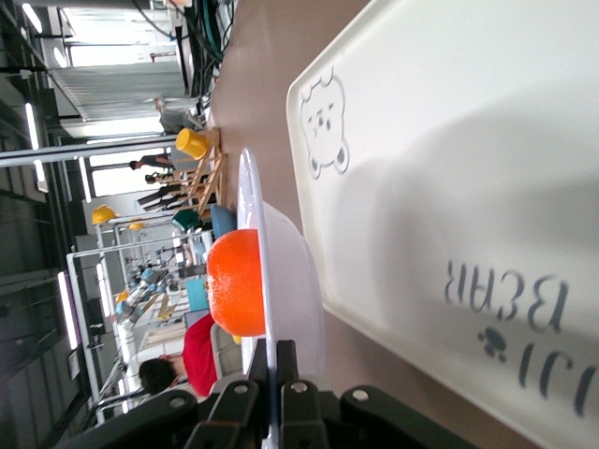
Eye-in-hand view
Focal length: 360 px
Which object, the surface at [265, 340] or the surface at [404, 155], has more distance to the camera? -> surface at [404, 155]
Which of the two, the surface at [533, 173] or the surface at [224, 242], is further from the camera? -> surface at [224, 242]
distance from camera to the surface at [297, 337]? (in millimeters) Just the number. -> 168
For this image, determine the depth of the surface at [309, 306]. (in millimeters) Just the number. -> 178
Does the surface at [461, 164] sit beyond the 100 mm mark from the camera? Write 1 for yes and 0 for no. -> 1
